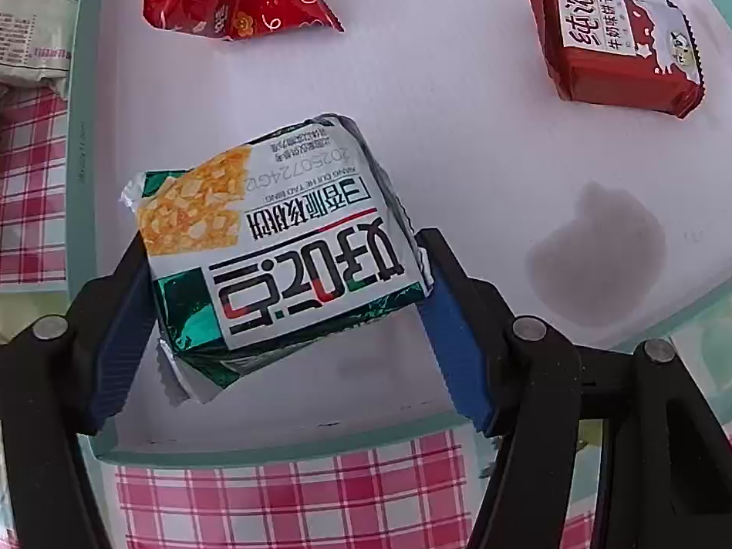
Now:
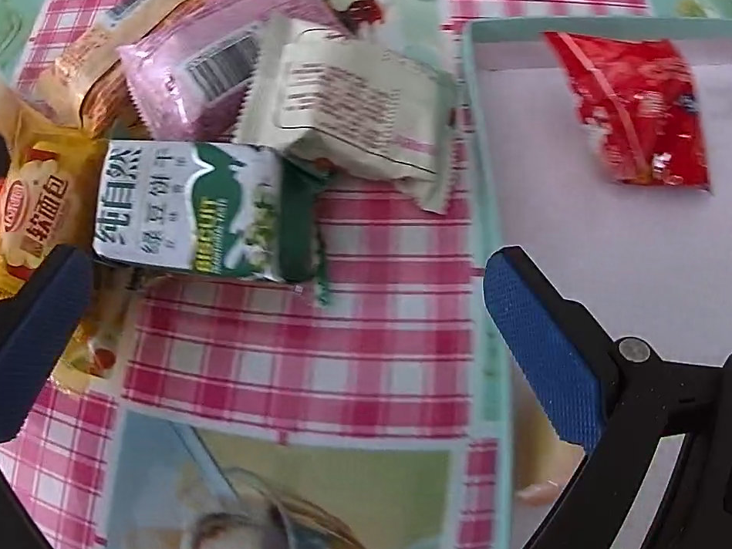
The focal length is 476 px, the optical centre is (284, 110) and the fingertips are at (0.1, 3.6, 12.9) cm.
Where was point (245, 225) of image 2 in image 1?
out of view
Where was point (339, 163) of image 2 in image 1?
[2, 80]
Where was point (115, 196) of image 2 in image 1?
out of view
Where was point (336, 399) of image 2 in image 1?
[14, 254]
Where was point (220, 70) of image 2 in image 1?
out of view
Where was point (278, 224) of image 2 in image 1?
out of view
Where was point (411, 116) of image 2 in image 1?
[46, 32]
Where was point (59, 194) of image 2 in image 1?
out of view
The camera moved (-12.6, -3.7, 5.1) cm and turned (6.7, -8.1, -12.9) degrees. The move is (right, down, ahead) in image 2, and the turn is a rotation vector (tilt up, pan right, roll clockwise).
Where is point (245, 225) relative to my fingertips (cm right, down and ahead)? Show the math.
Match in image 1: out of view, so can't triangulate
Depth by eye ~ 13.3 cm
Right of the camera = (x - centre x) * depth / focal length = (245 - 284) * 13.3 / 476 = -1.1 cm
Down from the camera = (y - centre y) * depth / focal length = (225 - 110) * 13.3 / 476 = 3.2 cm
Offset = (right, down, depth) - fingertips = (-1.1, 3.2, 13.3) - (0.1, 3.6, 12.9) = (-1.2, -0.4, 0.4) cm
Between the fingers? yes
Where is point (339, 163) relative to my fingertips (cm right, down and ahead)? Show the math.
Match in image 1: (2, 80)
Lens distortion: too large to triangulate
Depth by eye ~ 17.3 cm
Right of the camera = (x - centre x) * depth / focal length = (339 - 284) * 17.3 / 476 = 2.0 cm
Down from the camera = (y - centre y) * depth / focal length = (163 - 110) * 17.3 / 476 = 1.9 cm
Offset = (right, down, depth) - fingertips = (2.0, 1.9, 17.3) - (0.1, 3.6, 12.9) = (1.9, -1.7, 4.4) cm
Between the fingers? no
